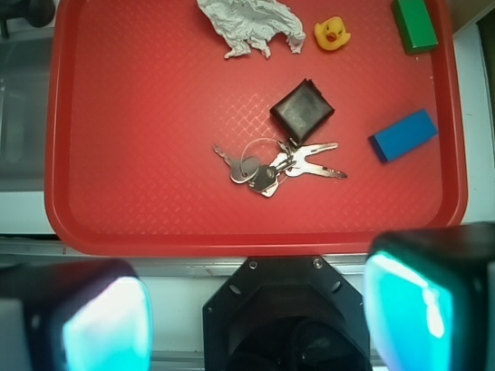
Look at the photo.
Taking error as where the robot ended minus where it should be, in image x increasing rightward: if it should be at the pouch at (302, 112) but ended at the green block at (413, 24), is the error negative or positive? Positive
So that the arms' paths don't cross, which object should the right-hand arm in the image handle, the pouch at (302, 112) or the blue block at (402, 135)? The blue block
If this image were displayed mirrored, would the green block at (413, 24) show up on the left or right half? Left
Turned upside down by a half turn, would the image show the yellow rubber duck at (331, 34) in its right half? No
